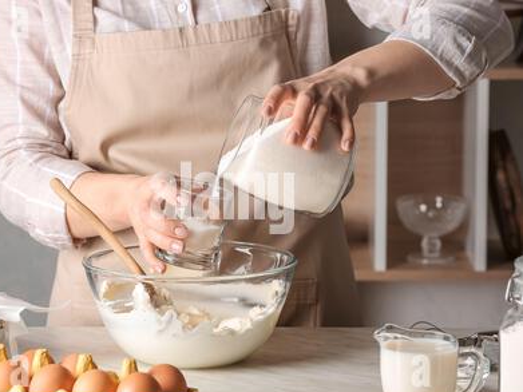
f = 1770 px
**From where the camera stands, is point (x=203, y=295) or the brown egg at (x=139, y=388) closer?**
The brown egg at (x=139, y=388).

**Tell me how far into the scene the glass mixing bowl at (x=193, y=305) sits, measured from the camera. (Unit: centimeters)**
198.7 cm.

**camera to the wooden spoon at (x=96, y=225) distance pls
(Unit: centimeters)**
204.3 cm.

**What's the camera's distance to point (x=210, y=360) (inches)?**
78.0 in.

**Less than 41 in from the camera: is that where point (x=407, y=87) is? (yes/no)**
No.

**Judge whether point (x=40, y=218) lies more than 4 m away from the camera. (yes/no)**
No.

